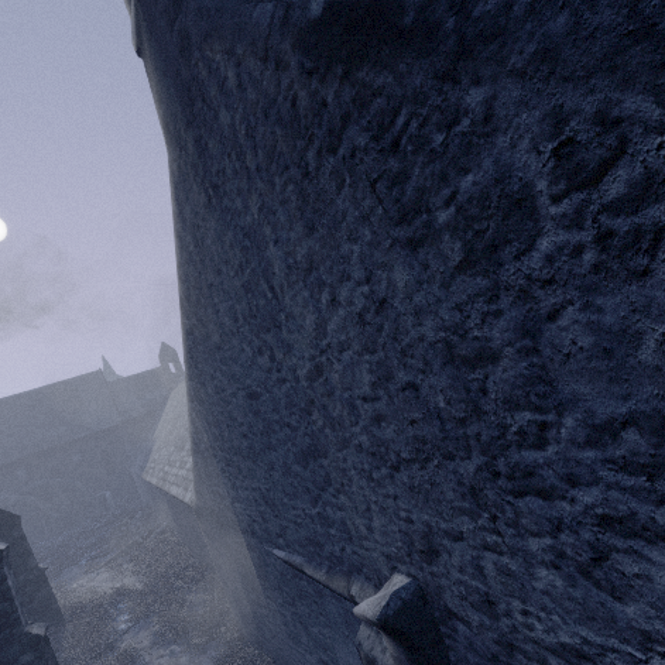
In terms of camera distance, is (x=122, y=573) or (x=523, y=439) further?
(x=122, y=573)

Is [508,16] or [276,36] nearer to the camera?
[508,16]

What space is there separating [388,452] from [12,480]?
46.6m

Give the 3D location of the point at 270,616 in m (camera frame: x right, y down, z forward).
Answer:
(-1.07, 4.88, 7.41)

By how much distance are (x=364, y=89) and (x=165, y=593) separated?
15695 mm

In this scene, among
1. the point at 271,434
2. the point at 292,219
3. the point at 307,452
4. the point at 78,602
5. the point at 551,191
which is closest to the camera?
the point at 551,191

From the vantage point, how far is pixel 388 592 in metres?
3.32

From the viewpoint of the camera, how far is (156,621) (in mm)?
11474

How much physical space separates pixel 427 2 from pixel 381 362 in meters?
1.83

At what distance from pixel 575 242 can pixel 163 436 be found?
29697mm

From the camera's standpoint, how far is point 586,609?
200 centimetres

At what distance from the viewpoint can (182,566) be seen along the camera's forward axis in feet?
49.8

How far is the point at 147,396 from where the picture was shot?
152ft

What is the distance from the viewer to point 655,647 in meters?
1.74

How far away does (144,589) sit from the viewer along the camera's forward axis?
14.2 metres

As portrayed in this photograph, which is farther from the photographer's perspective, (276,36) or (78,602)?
(78,602)

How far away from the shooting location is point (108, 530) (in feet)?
92.1

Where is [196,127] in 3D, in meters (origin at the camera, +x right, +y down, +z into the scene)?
(-1.38, -2.05, 4.69)

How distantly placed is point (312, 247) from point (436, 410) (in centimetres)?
149

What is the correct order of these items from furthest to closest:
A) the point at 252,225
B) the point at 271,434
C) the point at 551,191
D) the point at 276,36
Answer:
the point at 271,434
the point at 252,225
the point at 276,36
the point at 551,191

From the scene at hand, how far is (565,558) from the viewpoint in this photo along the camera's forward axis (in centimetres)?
203

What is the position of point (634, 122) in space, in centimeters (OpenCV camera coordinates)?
(88, -61, 138)

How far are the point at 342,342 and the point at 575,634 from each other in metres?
2.14
